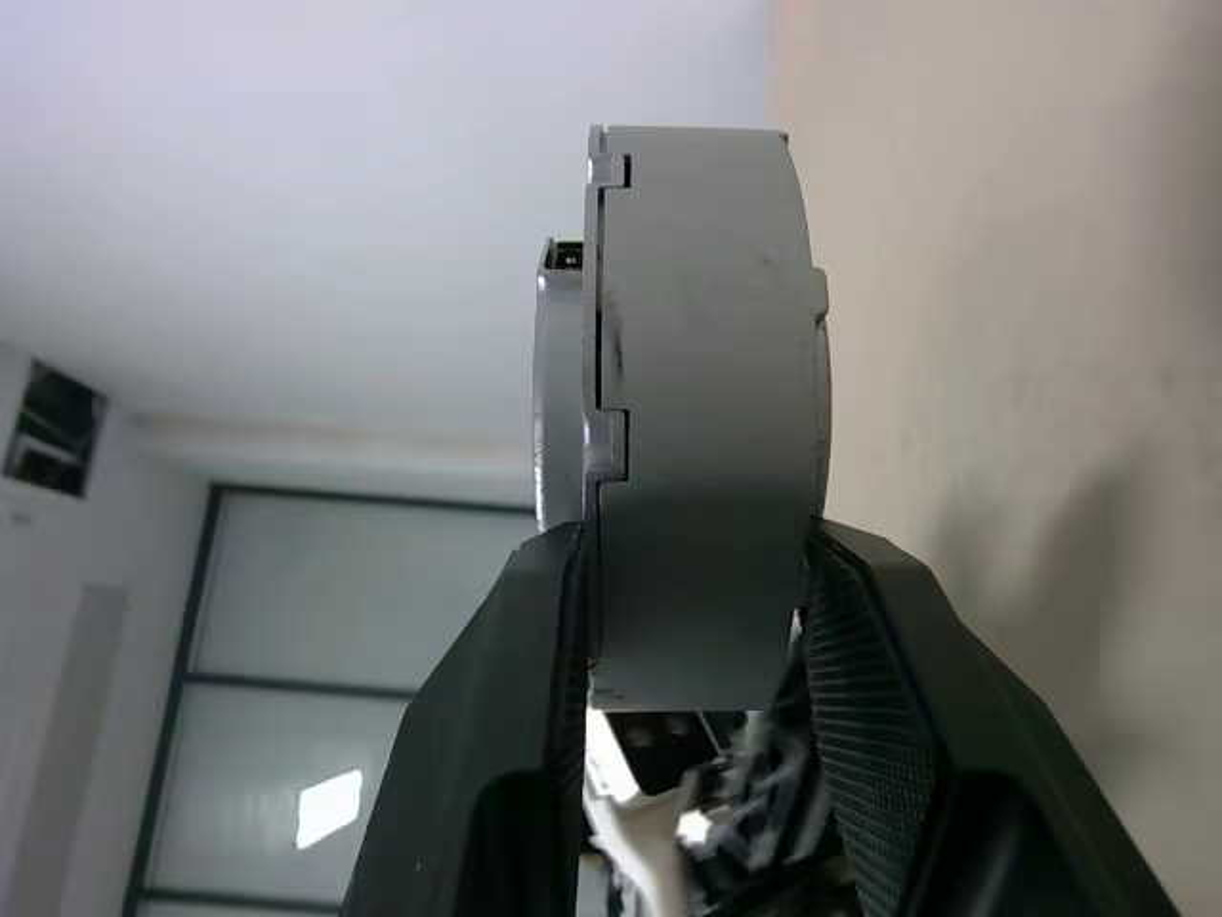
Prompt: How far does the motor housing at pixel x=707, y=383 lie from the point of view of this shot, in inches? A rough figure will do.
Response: Depth: 3 in.

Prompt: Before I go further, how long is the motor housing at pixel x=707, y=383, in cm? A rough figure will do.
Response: Best guess, 8 cm.

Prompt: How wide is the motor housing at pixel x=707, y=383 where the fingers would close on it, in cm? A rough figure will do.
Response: Roughly 4 cm.

